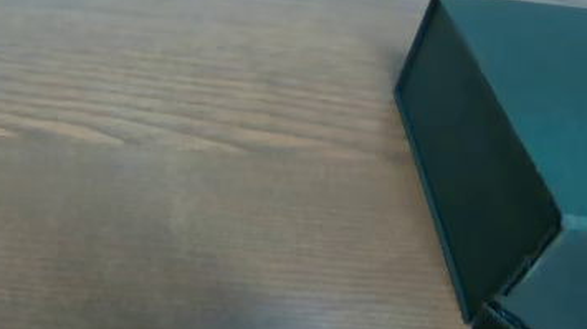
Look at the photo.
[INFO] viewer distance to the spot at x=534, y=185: 23.4 cm
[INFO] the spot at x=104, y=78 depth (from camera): 34.7 cm
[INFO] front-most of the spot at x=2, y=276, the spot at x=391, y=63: the spot at x=2, y=276
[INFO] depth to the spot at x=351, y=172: 33.3 cm
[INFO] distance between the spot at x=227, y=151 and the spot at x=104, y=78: 10.3 cm
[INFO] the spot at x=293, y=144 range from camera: 33.9 cm
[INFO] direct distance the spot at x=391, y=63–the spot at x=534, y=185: 21.0 cm
